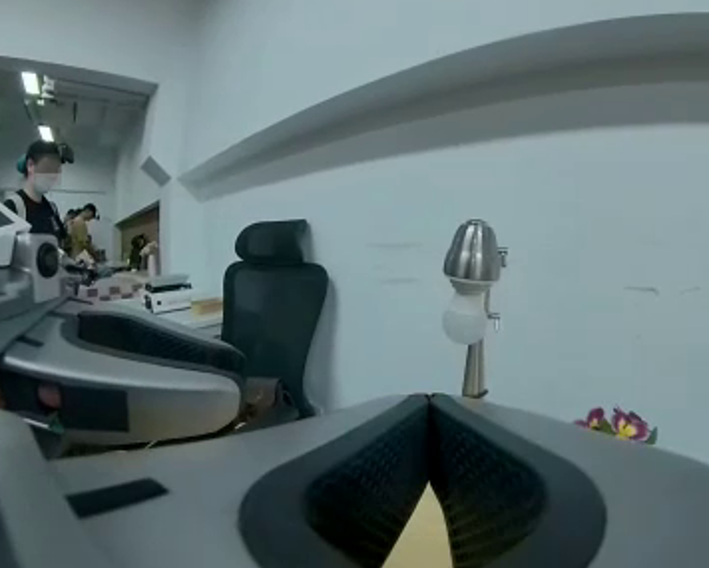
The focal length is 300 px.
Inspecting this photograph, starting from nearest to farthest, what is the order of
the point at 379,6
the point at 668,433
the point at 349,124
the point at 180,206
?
1. the point at 668,433
2. the point at 379,6
3. the point at 349,124
4. the point at 180,206

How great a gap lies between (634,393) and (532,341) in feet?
0.87

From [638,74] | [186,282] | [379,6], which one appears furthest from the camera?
[186,282]

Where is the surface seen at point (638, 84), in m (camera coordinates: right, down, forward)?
(0.568, -0.409, 0.356)

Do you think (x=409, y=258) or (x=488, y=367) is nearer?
(x=488, y=367)

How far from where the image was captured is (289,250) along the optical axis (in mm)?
1099

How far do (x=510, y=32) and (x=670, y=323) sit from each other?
2.249 feet

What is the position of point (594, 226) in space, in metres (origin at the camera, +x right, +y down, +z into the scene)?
(0.495, -0.112, 0.487)

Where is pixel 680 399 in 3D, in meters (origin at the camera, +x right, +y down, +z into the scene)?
(0.659, 0.280, 0.390)

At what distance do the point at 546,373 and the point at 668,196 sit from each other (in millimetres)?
480

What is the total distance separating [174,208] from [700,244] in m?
2.50

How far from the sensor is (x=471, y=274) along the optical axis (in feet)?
0.89

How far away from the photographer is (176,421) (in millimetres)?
117

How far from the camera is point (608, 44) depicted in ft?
1.10

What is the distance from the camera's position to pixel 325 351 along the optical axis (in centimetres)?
117.0

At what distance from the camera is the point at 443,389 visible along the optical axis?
2.688ft

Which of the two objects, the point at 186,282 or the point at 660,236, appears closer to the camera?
the point at 660,236

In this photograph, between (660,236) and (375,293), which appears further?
(375,293)

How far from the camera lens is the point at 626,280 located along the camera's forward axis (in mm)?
455

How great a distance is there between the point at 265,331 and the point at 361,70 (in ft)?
3.00

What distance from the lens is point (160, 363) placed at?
12.9cm

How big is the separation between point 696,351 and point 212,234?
87.81 inches

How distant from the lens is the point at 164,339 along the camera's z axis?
0.535ft
